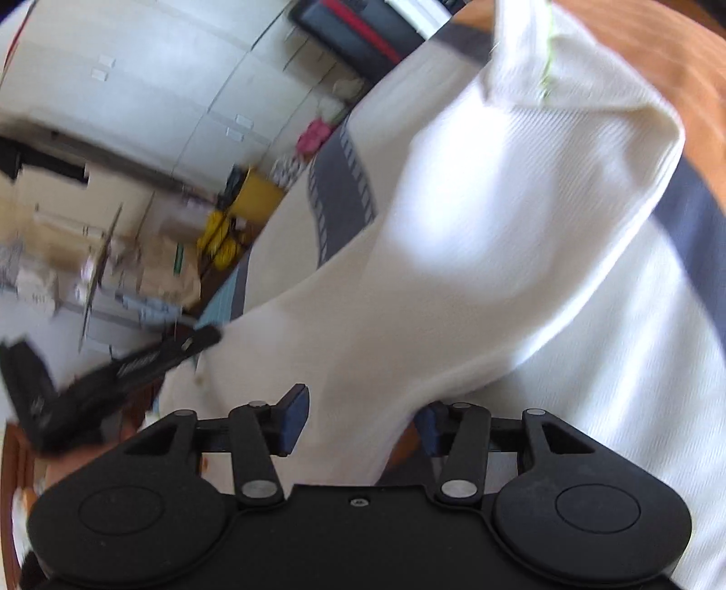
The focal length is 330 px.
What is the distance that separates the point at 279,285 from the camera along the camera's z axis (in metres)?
0.30

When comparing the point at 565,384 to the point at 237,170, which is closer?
the point at 565,384

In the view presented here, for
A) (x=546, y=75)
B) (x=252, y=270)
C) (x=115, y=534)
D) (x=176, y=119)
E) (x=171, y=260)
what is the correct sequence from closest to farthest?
1. (x=115, y=534)
2. (x=546, y=75)
3. (x=252, y=270)
4. (x=176, y=119)
5. (x=171, y=260)

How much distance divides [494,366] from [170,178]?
1.74 metres

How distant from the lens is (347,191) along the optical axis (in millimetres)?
254

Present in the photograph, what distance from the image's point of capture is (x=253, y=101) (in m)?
1.28

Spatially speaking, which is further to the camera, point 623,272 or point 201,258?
point 201,258

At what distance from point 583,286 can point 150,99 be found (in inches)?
66.74

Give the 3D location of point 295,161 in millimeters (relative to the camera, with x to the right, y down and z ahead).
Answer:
(-284, -697, 1403)

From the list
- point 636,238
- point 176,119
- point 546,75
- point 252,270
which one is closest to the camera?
point 636,238

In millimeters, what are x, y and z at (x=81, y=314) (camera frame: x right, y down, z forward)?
(-1671, -6, 1532)

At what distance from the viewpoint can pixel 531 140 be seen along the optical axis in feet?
0.42

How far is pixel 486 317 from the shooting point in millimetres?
122

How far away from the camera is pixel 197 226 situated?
1.67m

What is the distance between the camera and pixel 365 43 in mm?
637

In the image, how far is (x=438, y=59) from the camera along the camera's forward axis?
0.22 metres

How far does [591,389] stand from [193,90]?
65.98 inches

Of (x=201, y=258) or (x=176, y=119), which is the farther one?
(x=201, y=258)

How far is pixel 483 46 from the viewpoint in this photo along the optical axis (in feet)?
0.58

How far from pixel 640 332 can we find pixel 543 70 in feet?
0.48

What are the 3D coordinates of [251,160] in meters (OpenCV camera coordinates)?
(-0.528, -0.763, 1.483)

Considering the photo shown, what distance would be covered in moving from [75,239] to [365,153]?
6.823 ft

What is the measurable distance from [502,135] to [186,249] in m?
1.68
